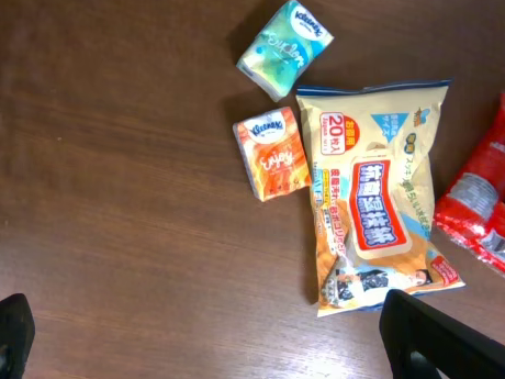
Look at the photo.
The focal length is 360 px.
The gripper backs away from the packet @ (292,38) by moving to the left.
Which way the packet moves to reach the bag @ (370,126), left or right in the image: right.
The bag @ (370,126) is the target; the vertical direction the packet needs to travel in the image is down.
